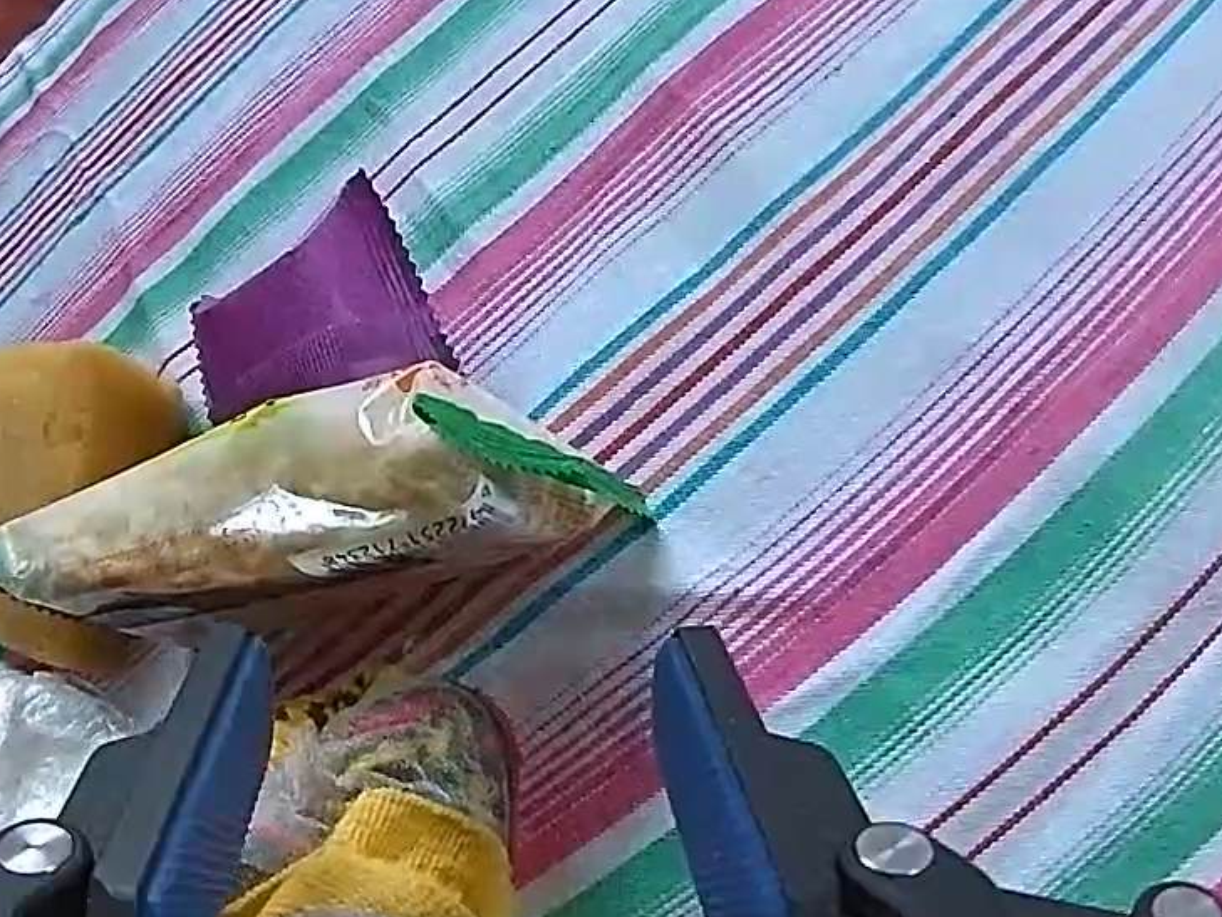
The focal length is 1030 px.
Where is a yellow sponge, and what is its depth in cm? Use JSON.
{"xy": [41, 419], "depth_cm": 21.4}
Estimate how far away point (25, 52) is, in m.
0.349
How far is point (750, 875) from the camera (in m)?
0.079
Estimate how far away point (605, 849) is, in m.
0.154
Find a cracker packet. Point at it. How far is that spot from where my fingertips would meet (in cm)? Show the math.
Where the fingertips would meet: at (469, 662), depth ≈ 12.9 cm
Cracker packet: at (384, 473), depth ≈ 14.5 cm
Forward = object depth − fingertip depth = 14.5 − 12.9 = 1.6 cm
Right of the fingertips ≈ -1.2 cm
Down from the fingertips ≈ -2.3 cm
Distance = √(forward² + right² + down²) = √(1.6² + (-1.2)² + (-2.3)²) = 3.0 cm
